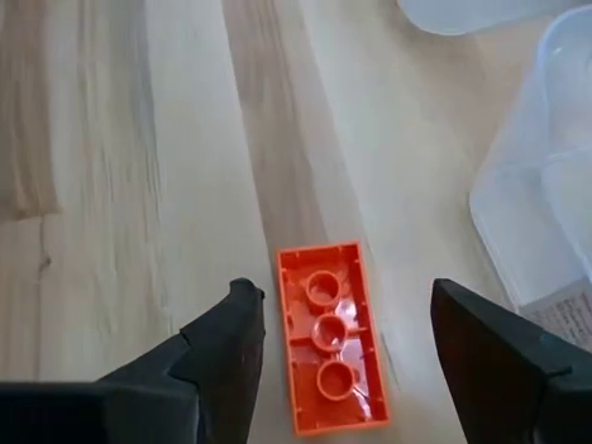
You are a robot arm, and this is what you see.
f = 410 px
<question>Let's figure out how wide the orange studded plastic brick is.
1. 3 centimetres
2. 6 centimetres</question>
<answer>1</answer>
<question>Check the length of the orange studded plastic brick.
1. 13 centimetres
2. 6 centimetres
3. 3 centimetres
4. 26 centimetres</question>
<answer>2</answer>
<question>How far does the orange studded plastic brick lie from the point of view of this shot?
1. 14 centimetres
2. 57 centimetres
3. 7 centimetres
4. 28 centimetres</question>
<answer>1</answer>
